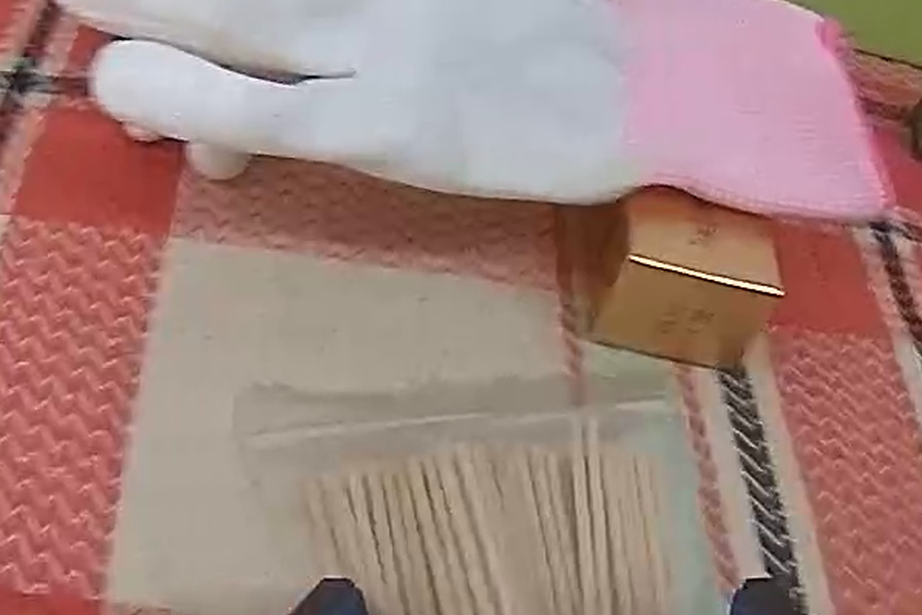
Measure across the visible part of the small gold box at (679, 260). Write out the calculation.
True size: about 3.1 cm
Opposite edges: (657, 356), (694, 198)
Size in pixels = sqrt((694 - 657)^2 + (356 - 198)^2) = 162 px
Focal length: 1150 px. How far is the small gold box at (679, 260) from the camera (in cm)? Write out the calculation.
Depth = focal length * true size / size in pixels = 1150 * 3.1 / 162 = 22.0 cm
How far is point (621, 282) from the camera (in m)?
0.212
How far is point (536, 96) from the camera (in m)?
0.210
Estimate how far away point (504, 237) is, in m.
0.237
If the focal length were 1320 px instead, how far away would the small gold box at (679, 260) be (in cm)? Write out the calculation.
Depth = focal length * true size / size in pixels = 1320 * 3.1 / 162 = 25.3 cm
